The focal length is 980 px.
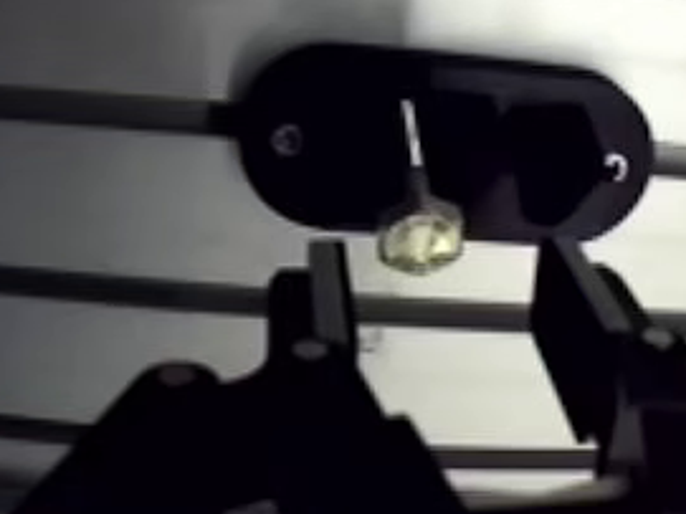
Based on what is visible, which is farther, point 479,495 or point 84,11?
point 479,495

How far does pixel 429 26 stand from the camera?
0.749 feet

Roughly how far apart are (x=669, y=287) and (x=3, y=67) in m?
0.19

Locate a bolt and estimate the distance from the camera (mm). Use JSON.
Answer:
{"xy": [421, 234], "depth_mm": 194}

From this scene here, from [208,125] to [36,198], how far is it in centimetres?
4.8

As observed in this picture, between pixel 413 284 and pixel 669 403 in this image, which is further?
pixel 413 284

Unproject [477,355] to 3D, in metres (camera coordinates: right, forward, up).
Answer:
(0.038, 0.272, -0.028)

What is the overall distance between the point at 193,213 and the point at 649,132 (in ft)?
0.39

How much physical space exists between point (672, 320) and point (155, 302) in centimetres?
14.9

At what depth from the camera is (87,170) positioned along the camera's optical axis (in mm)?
238

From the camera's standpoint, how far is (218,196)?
0.801ft

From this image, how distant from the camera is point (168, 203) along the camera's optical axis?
0.801 ft

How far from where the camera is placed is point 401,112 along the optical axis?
0.23 m

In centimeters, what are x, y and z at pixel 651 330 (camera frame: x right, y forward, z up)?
(4.7, 14.4, -1.2)

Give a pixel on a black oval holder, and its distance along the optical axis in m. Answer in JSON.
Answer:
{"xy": [510, 148], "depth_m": 0.221}

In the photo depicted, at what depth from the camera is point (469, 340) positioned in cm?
27.0

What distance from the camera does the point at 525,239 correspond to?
23.1 cm

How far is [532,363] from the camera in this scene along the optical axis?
0.28 m

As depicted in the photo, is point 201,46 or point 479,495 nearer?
point 201,46
